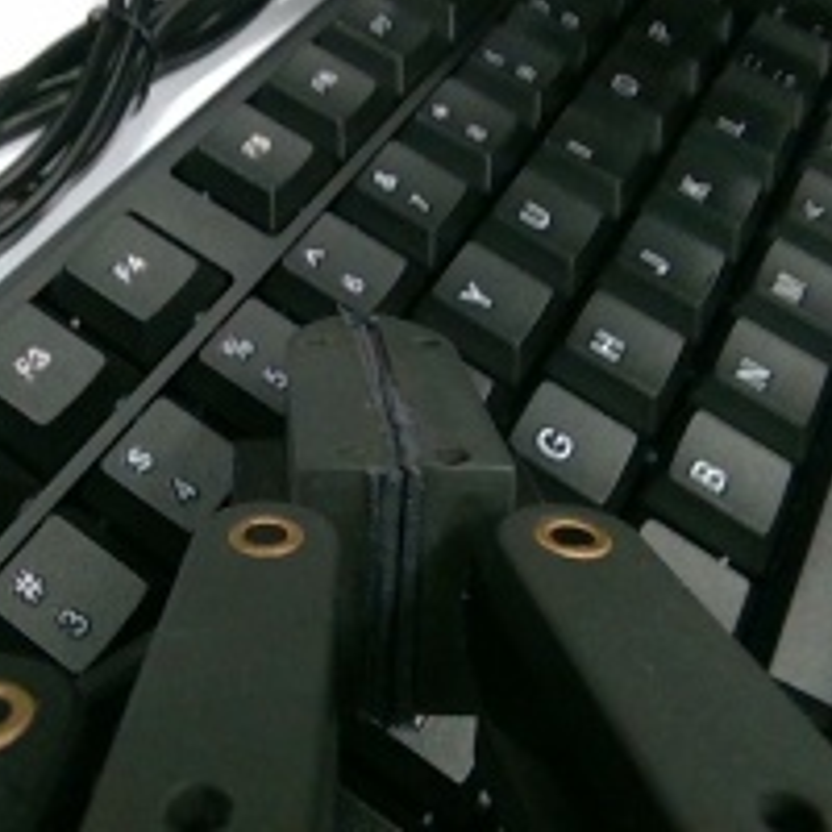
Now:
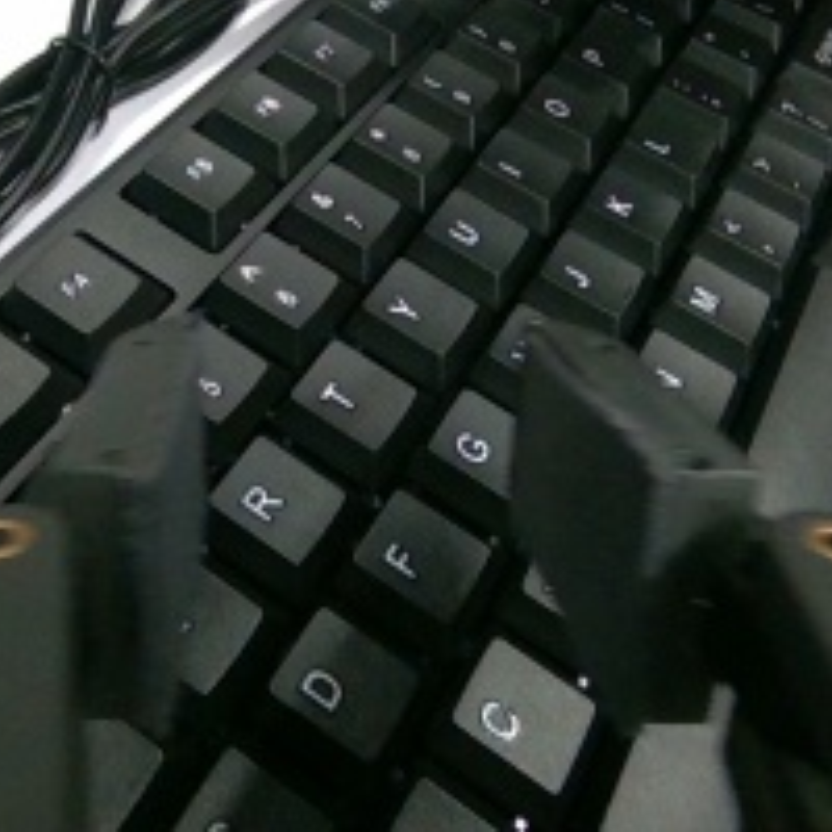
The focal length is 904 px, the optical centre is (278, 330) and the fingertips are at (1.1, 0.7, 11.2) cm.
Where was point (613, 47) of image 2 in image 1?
[680, 21]
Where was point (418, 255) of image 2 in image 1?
[488, 239]
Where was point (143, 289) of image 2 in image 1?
[200, 273]
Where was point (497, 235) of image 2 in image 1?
[569, 217]
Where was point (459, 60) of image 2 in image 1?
[521, 33]
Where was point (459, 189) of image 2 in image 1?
[527, 169]
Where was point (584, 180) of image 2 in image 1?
[656, 161]
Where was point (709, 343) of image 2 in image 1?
[797, 333]
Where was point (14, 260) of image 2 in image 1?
[63, 241]
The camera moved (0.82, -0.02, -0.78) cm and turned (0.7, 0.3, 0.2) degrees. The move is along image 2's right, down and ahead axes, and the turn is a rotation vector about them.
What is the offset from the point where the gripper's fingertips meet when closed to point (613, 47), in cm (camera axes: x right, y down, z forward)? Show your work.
Same point in image 1: (680, 21)
Lens distortion: small
Without the rotation = (680, 21) rotated by (-0.7, -0.3, -0.2) degrees = (672, 33)
Shift in x = 672 - 613 = 59 px
Pixels from centre = 672 - 278 = 394 px
Depth = (focal length * move right - pixels from centre * move ahead) / shift = (904 * 0.82 - 394 * (-0.78)) / 59 = (741.28 - (-307.32)) / 59 = 1048.6 / 59 = 17.8 cm
Right of the camera = (x - centre x) * depth / focal length = (613 - 278) * 17.8 / 904 = 6.6 cm
Down from the camera = (y - centre y) * depth / focal length = (47 - 330) * 17.8 / 904 = -5.6 cm
From the fingertips = (right, down, depth) - fingertips = (6.6, -5.6, 17.8) - (1.1, 0.7, 11.2) = (5.5, -6.3, 6.6) cm
Between the fingers? no
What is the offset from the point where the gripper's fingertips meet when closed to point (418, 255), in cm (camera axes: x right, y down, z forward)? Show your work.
Same point in image 1: (488, 239)
Lens distortion: small
Without the rotation = (488, 239) rotated by (-0.7, -0.3, -0.2) degrees = (482, 250)
Shift in x = 482 - 418 = 64 px
Pixels from centre = 482 - 278 = 204 px
Depth = (focal length * move right - pixels from centre * move ahead) / shift = (904 * 0.82 - 204 * (-0.78)) / 64 = (741.28 - (-159.12)) / 64 = 900.4 / 64 = 14.1 cm
Right of the camera = (x - centre x) * depth / focal length = (418 - 278) * 14.1 / 904 = 2.2 cm
Down from the camera = (y - centre y) * depth / focal length = (255 - 330) * 14.1 / 904 = -1.2 cm
From the fingertips = (right, down, depth) - fingertips = (2.2, -1.2, 14.1) - (1.1, 0.7, 11.2) = (1.1, -1.9, 2.9) cm
Between the fingers? no
